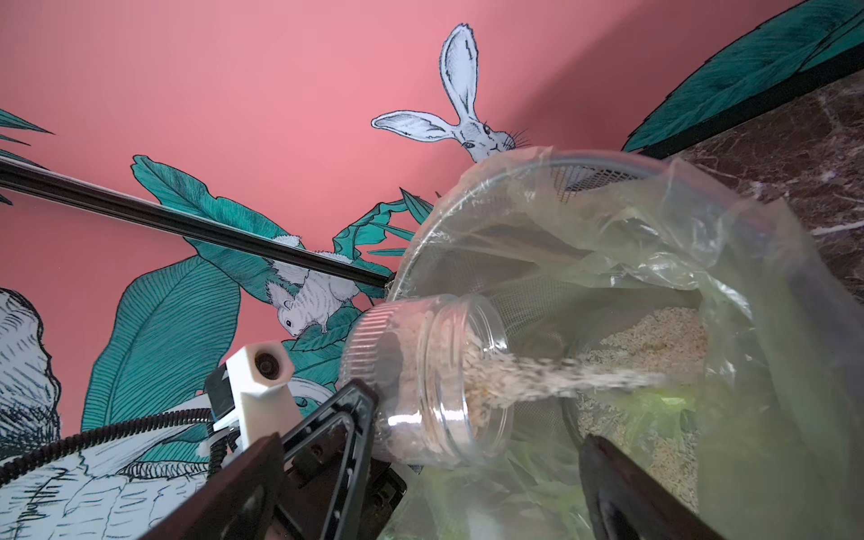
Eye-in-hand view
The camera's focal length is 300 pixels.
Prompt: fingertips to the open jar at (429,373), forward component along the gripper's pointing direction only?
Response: 4.1 centimetres

